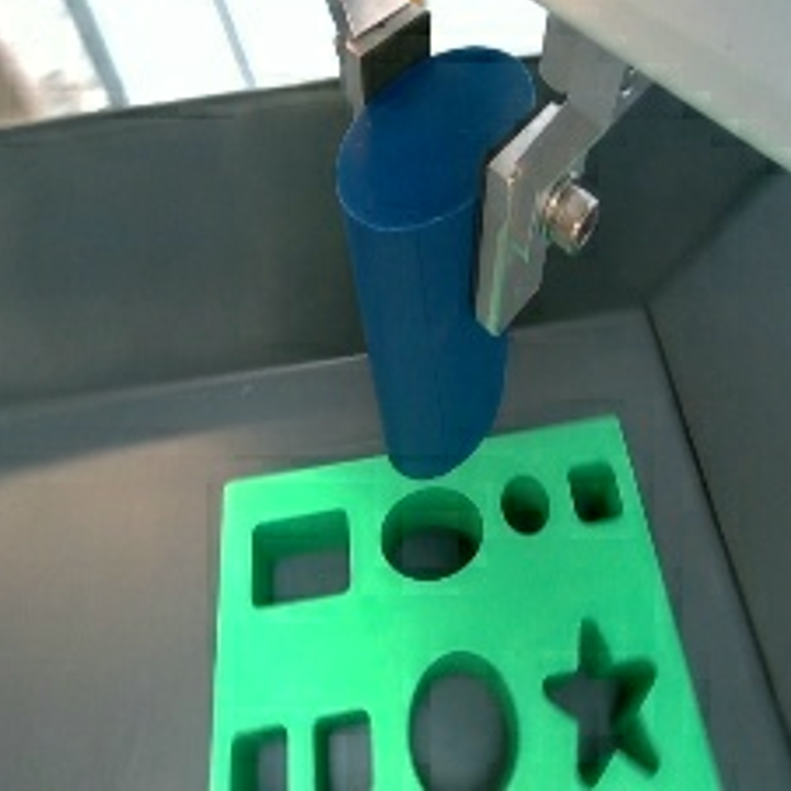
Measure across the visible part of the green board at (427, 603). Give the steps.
True span ≈ 23.0 cm
Opposite edges: (218, 603), (666, 603)
Span in the image = 666 − 218 = 448 px
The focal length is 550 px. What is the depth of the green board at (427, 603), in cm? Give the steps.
Distance from the camera = focal length × true span ÷ span in the image = 550 × 23.0 ÷ 448 = 28.2 cm
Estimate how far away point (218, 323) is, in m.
0.373
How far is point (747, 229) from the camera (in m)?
0.362
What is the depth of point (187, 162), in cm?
31.3
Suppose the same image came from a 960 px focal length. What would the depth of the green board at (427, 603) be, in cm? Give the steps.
Distance from the camera = focal length × true span ÷ span in the image = 960 × 23.0 ÷ 448 = 49.3 cm
